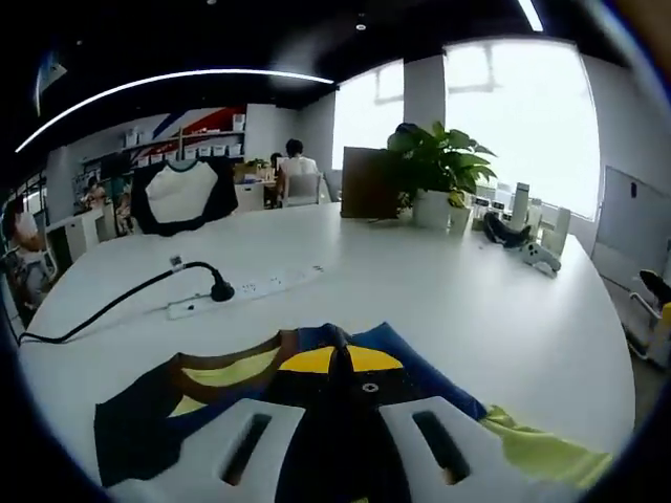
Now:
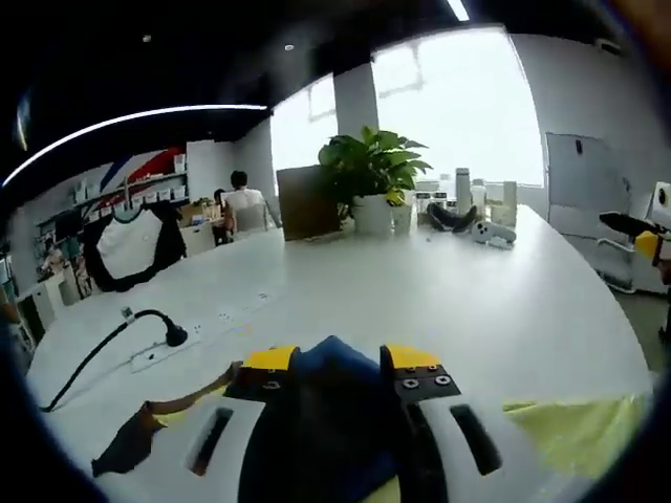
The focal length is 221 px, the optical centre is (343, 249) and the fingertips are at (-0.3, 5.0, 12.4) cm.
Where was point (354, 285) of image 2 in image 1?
[408, 277]
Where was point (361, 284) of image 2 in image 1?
[414, 277]
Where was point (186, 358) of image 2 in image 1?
[229, 315]
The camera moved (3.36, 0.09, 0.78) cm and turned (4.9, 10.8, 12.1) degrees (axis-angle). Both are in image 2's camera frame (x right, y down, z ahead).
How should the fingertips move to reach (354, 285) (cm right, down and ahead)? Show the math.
Same point in image 1: (408, 277)
Lens distortion: too large to triangulate
Depth by eye ~ 37.2 cm
Right of the camera ~ 2.0 cm
Down from the camera ~ 6.2 cm
From the fingertips = (right, down, depth) - fingertips = (2.0, 6.2, 37.2) - (-0.3, 5.0, 12.4) = (2.3, 1.2, 24.8) cm
Between the fingers? no
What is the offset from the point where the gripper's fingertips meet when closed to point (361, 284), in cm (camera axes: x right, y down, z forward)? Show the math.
Same point in image 1: (414, 277)
Lens distortion: too large to triangulate
Depth by eye ~ 37.3 cm
Right of the camera ~ 3.0 cm
Down from the camera ~ 6.1 cm
From the fingertips = (right, down, depth) - fingertips = (3.0, 6.1, 37.3) - (-0.3, 5.0, 12.4) = (3.3, 1.1, 24.9) cm
Between the fingers? no
